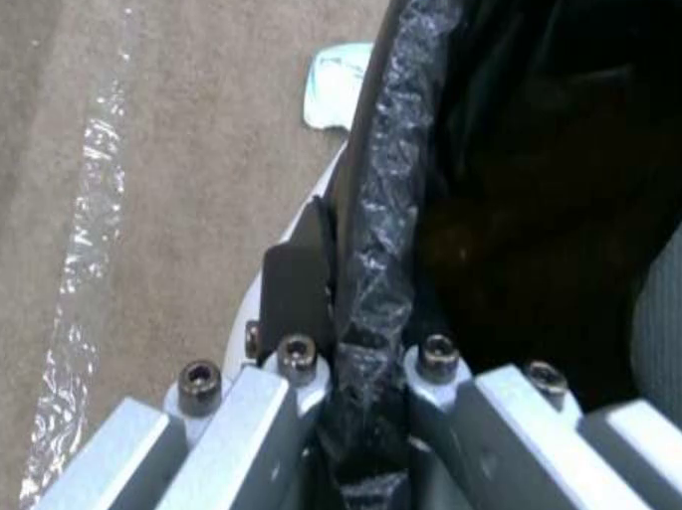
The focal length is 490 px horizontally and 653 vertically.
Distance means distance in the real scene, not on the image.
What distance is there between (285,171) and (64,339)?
0.28 meters

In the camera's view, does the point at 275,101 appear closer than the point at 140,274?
No

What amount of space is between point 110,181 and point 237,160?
0.14 metres

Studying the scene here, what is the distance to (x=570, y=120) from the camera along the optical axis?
0.551 ft

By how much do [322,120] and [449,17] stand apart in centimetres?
51.1

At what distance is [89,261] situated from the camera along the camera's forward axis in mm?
480

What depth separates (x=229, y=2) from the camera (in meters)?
0.64

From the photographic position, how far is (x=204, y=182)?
545mm

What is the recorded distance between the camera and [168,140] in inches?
21.70

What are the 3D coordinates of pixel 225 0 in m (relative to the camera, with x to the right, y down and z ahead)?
(-0.158, -0.261, 0.643)

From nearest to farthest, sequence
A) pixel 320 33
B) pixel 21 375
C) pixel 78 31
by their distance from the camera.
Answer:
pixel 21 375
pixel 78 31
pixel 320 33

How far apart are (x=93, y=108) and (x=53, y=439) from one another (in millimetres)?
283

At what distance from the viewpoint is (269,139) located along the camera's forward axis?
1.928ft

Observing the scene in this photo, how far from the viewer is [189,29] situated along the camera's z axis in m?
0.61

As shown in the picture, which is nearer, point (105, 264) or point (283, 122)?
point (105, 264)

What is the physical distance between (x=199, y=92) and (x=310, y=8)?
19.4 cm

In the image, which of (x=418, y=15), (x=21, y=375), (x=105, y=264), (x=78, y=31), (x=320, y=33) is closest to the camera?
(x=418, y=15)

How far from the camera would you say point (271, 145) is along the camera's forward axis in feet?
1.92

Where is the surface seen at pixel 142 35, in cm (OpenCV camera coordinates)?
(-25.2, -21.0, 59.0)

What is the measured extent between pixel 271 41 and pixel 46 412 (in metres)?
0.43

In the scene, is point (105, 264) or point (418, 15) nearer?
point (418, 15)

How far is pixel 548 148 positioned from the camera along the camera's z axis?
175 millimetres

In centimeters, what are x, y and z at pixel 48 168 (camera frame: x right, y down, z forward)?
(-32.1, -7.1, 50.0)
